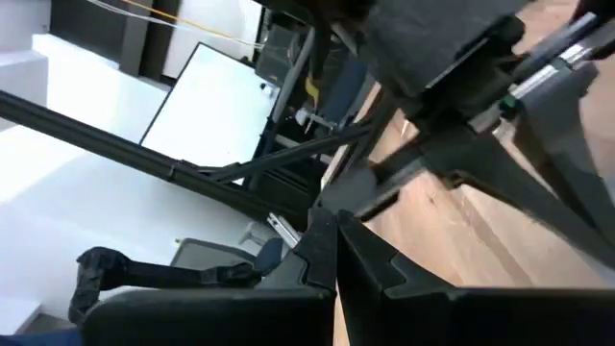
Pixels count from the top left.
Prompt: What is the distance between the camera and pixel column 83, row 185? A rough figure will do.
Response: around 2.7m

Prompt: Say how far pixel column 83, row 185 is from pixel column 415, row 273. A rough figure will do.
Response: around 3.3m

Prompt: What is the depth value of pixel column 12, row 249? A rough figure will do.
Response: around 2.5m

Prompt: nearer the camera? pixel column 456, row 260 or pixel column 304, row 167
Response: pixel column 456, row 260

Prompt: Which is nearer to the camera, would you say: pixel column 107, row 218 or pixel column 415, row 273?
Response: pixel column 415, row 273

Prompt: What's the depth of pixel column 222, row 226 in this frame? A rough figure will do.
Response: around 2.9m

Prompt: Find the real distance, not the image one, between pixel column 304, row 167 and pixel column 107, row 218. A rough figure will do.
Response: around 1.8m

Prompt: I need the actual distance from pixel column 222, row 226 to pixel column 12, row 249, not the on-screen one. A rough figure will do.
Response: around 1.6m

